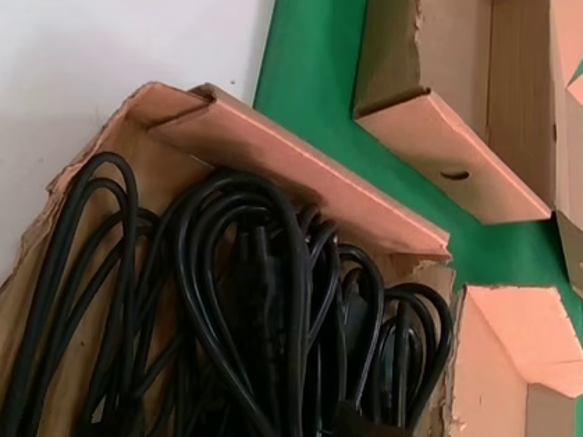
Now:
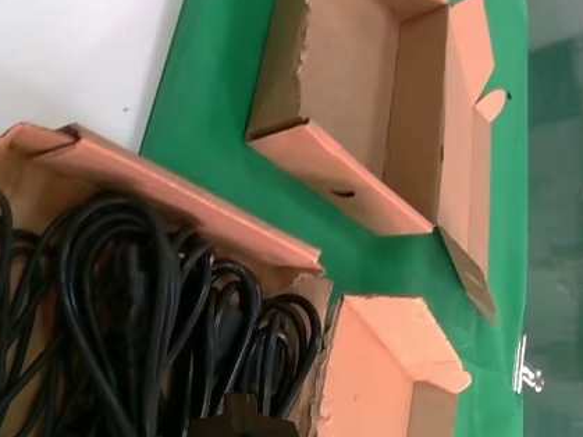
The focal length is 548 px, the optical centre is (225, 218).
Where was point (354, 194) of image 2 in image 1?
[467, 175]
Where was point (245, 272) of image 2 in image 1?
[366, 258]
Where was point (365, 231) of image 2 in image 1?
[470, 218]
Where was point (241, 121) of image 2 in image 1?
[347, 97]
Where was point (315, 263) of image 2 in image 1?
[442, 248]
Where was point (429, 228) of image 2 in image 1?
[547, 213]
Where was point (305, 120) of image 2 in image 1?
[426, 90]
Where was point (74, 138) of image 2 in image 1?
[207, 100]
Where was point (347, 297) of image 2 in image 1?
[469, 287]
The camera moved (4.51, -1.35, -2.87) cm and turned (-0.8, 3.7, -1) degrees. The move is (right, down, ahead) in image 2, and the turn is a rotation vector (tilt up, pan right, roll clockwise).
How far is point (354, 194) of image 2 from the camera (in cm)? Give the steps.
Same point in image 1: (467, 175)
Lens distortion: small
With the camera's turn undone = (467, 175) rotated by (0.8, -3.7, 1) degrees = (427, 172)
Shift in x = 427 − 354 = 73 px
Pixels from centre = 427 − 225 = 202 px
Depth = (focal length × move right − pixels from centre × move ahead) / shift = (548 × 4.51 − 202 × (-2.87)) / 73 = (2471.48 − (-579.74)) / 73 = 3051.22 / 73 = 41.8 cm
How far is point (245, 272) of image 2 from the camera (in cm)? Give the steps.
Same point in image 1: (366, 258)
Lens distortion: small
With the camera's turn undone = (366, 258) rotated by (0.8, -3.7, 1) degrees = (328, 252)
Shift in x = 328 − 245 = 83 px
Pixels from centre = 328 − 225 = 103 px
Depth = (focal length × move right − pixels from centre × move ahead) / shift = (548 × 4.51 − 103 × (-2.87)) / 83 = (2471.48 − (-295.61)) / 83 = 2767.09 / 83 = 33.3 cm
